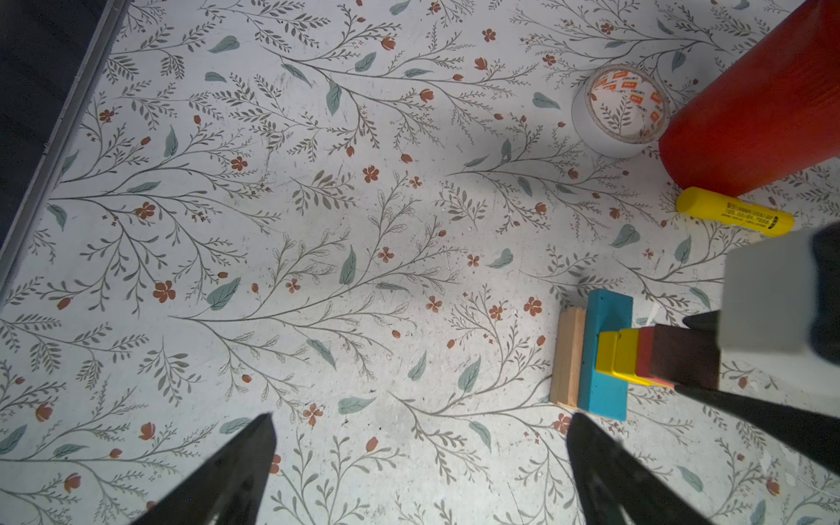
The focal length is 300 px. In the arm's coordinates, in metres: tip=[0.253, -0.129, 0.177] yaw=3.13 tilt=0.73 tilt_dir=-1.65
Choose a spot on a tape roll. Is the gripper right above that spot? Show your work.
Tape roll: pixel (586, 127)
Going straight down, the gripper lands at: (405, 379)
Offset right in the picture: about 0.186 m
Offset up in the picture: about 0.230 m
Picture right, in the arm's axes = (cos(yaw), sin(yaw)) = (cos(3.13), sin(3.13)) = (-1.000, 0.012)
Picture up, in the arm's axes = (-sin(yaw), cos(yaw)) = (-0.012, -1.000)
Move = offset right * picture right + offset up * picture up = 0.186 * (-1.000, 0.012) + 0.230 * (-0.012, -1.000) = (-0.189, -0.228) m
Target = tip + move = (0.253, -0.129) + (-0.189, -0.228) = (0.064, -0.357) m
Length of the move = sqrt((-0.189)^2 + (-0.228)^2) = 0.296 m
Lined up (within 0.02 m)? 0.296 >= 0.02, so no
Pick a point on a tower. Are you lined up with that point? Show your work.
Tower: pixel (609, 359)
Going straight down, the gripper lands at: (405, 379)
Offset right in the picture: about 0.145 m
Offset up in the picture: about 0.017 m
Picture right, in the arm's axes = (cos(yaw), sin(yaw)) = (cos(3.13), sin(3.13)) = (-1.000, 0.012)
Picture up, in the arm's axes = (-sin(yaw), cos(yaw)) = (-0.012, -1.000)
Move = offset right * picture right + offset up * picture up = 0.145 * (-1.000, 0.012) + 0.017 * (-0.012, -1.000) = (-0.145, -0.015) m
Target = tip + move = (0.253, -0.129) + (-0.145, -0.015) = (0.108, -0.144) m
Length of the move = sqrt((-0.145)^2 + (-0.015)^2) = 0.146 m
Lined up (within 0.02 m)? 0.146 >= 0.02, so no
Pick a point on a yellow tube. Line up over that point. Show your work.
Yellow tube: pixel (734, 212)
Going straight down, the gripper lands at: (405, 379)
Offset right in the picture: about 0.317 m
Offset up in the picture: about 0.141 m
Picture right, in the arm's axes = (cos(yaw), sin(yaw)) = (cos(3.13), sin(3.13)) = (-1.000, 0.012)
Picture up, in the arm's axes = (-sin(yaw), cos(yaw)) = (-0.012, -1.000)
Move = offset right * picture right + offset up * picture up = 0.317 * (-1.000, 0.012) + 0.141 * (-0.012, -1.000) = (-0.319, -0.137) m
Target = tip + move = (0.253, -0.129) + (-0.319, -0.137) = (-0.066, -0.266) m
Length of the move = sqrt((-0.319)^2 + (-0.137)^2) = 0.347 m
Lined up already (within 0.02 m)? 0.347 >= 0.02, so no
